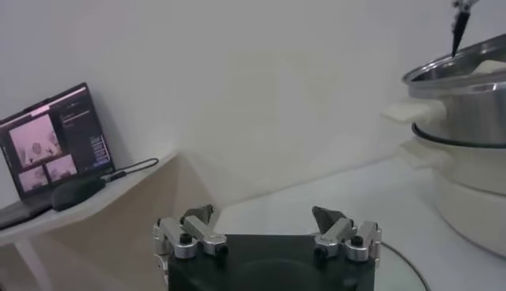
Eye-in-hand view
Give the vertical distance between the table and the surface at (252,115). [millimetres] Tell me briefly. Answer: Its height is 218 mm.
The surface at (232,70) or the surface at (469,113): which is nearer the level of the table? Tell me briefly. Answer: The surface at (469,113) is lower.
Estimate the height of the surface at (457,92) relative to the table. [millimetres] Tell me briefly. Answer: Its height is 209 mm.
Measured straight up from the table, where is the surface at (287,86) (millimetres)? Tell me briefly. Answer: It's 256 mm up.
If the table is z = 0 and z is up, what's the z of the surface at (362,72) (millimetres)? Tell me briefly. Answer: Its height is 225 mm.
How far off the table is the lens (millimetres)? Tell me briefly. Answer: It's 285 mm up.
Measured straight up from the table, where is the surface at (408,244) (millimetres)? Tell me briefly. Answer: Its height is 0 mm.
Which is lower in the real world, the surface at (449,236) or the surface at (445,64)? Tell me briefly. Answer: The surface at (449,236) is lower.
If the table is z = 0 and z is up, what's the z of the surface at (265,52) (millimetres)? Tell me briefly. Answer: It's 350 mm up.
